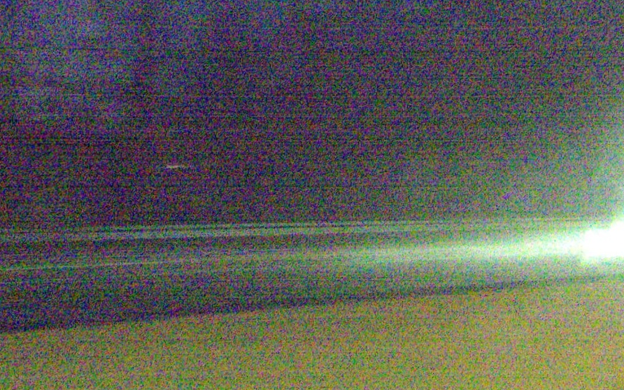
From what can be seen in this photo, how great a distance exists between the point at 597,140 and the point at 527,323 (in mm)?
55068

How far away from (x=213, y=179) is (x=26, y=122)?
910 centimetres

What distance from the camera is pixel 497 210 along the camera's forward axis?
4201 cm

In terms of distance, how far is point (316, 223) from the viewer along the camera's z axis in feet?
106

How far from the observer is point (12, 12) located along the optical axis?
37.1 m

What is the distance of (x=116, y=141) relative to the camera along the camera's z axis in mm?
36578

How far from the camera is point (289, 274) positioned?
15.7m

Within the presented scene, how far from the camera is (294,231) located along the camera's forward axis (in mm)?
32505

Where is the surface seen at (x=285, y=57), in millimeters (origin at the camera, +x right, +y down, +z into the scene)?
(-1852, -9457, 49414)

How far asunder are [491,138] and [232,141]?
1695 cm

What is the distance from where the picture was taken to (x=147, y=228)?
1145 inches

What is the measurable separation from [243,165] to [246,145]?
5.04ft

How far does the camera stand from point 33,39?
122 feet

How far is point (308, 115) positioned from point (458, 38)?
37.8 feet

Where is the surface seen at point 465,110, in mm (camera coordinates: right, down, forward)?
(9856, -5221, 43161)

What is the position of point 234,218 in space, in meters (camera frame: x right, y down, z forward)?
(-3.33, 0.99, 30.79)

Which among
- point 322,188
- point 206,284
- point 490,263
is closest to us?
point 206,284

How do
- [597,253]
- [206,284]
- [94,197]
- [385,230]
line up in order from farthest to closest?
[385,230]
[94,197]
[597,253]
[206,284]

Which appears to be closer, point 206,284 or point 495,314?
point 495,314

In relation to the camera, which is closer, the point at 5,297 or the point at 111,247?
the point at 5,297

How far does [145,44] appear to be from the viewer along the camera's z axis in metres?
38.7

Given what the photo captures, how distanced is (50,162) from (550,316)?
3250cm

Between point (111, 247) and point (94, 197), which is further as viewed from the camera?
point (94, 197)
